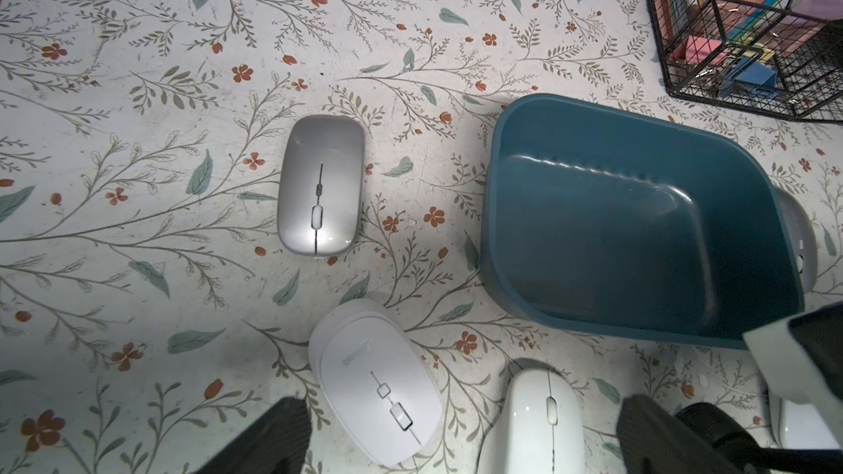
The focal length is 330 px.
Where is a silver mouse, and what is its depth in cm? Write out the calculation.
Location: (320, 175)
Endpoints: (315, 255), (325, 115)
Size in the image = √((325 - 315)² + (255 - 115)²) = 140 px
Physical size ≈ 10.4 cm
Depth = focal length × physical size / size in the image = 330 × 10.4 / 140 = 24.5 cm
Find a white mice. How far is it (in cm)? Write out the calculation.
Location: (530, 469)
Endpoints: (483, 444), (584, 444)
Size in the image = 584 - 483 = 101 px
Physical size ≈ 6.6 cm
Depth = focal length × physical size / size in the image = 330 × 6.6 / 101 = 21.6 cm
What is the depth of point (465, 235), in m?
0.273
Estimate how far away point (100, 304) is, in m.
0.207
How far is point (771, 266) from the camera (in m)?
0.260
